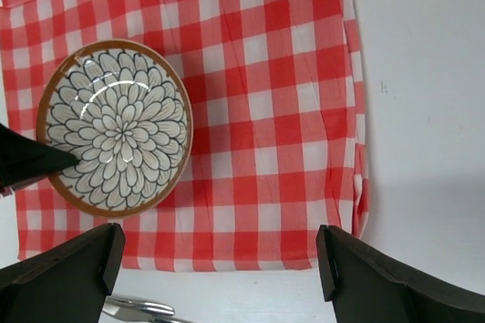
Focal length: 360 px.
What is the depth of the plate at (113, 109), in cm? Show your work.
Actual size ≈ 20.5 cm
Edge pixels: (90, 45), (141, 211)
Apparent size = sqrt((141 - 90)^2 + (211 - 45)^2) = 174 px
Depth = focal length * actual size / apparent size = 360 * 20.5 / 174 = 42.4 cm
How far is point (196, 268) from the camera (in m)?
0.437
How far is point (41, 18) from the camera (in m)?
0.539
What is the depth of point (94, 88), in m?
0.440
